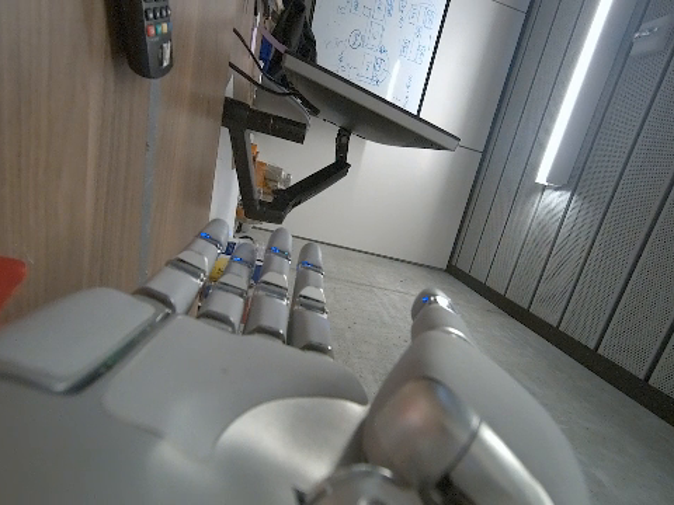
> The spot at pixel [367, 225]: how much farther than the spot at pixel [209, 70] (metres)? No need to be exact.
2.0m
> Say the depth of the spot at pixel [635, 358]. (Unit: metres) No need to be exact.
1.2m
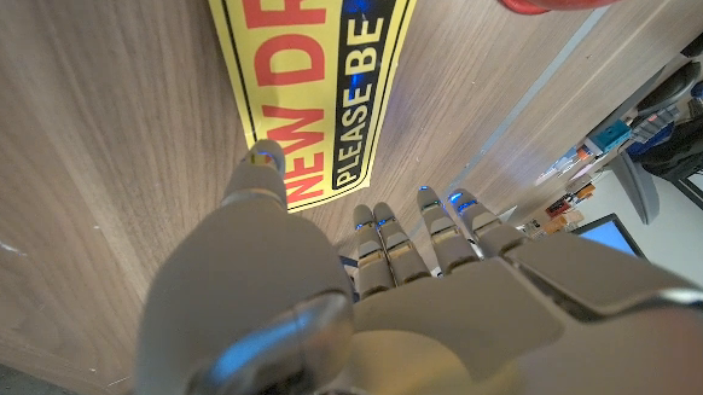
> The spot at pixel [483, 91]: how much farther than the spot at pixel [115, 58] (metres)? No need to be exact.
0.1m
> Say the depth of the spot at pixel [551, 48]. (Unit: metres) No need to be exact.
0.2m
